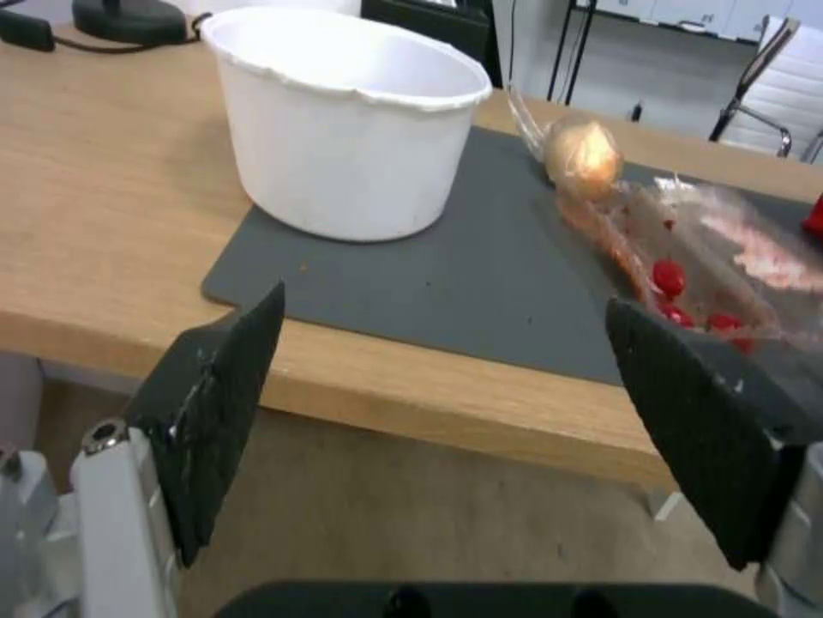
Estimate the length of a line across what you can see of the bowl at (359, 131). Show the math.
Real size ≈ 18.2 cm
Endpoints: (223, 94), (460, 159)
Size in the image = √((460 - 223)² + (159 - 94)²) = 246 px
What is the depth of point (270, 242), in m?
0.314
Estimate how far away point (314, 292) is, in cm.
28.4
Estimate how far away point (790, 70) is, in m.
1.979
